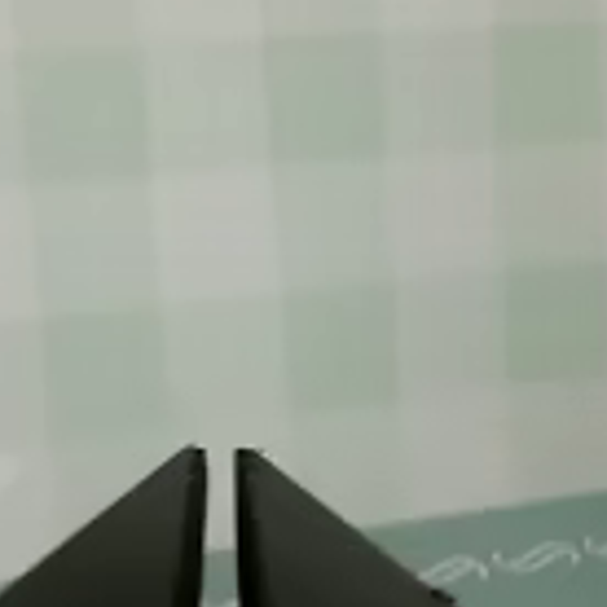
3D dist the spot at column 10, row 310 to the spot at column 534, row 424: 0.183 m
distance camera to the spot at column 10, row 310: 0.329 m
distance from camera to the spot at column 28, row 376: 0.331 m
